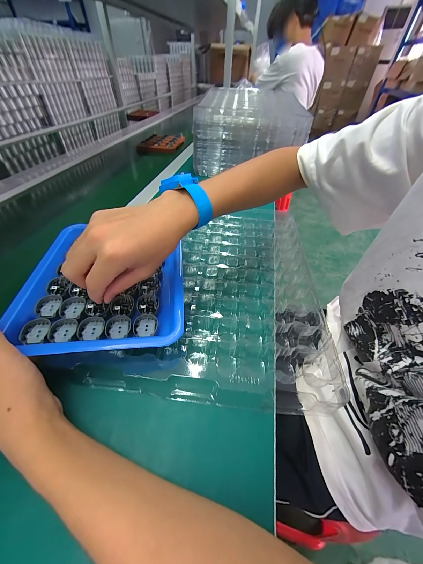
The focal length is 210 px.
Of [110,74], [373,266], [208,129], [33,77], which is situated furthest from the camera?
[110,74]

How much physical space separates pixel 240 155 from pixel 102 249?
0.55 m

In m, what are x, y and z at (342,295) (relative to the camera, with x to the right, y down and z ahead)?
(0.212, 0.022, 0.347)

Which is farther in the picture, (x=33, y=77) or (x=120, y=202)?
(x=120, y=202)

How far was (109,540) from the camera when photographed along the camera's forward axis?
118mm

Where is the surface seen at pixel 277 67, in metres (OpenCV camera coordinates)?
(0.461, -1.490, 1.489)

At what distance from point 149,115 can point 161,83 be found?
1.20m

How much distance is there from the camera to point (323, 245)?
166.4cm

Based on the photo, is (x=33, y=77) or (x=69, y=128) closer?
(x=33, y=77)

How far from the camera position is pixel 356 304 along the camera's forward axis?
316 mm

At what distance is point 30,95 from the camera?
852 millimetres

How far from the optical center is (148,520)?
0.411 ft

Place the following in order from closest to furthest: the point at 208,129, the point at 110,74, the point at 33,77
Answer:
the point at 208,129
the point at 33,77
the point at 110,74

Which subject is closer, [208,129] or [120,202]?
[208,129]

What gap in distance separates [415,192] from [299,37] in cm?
245.2

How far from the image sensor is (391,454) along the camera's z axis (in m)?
0.21

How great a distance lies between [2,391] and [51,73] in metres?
1.38

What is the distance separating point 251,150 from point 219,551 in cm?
69.0

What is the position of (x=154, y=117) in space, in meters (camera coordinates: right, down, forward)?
(-0.323, -0.930, 1.215)

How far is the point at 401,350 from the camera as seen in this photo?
0.27 metres

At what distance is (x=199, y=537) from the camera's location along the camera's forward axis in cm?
12.2

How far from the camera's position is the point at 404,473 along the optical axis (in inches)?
7.61
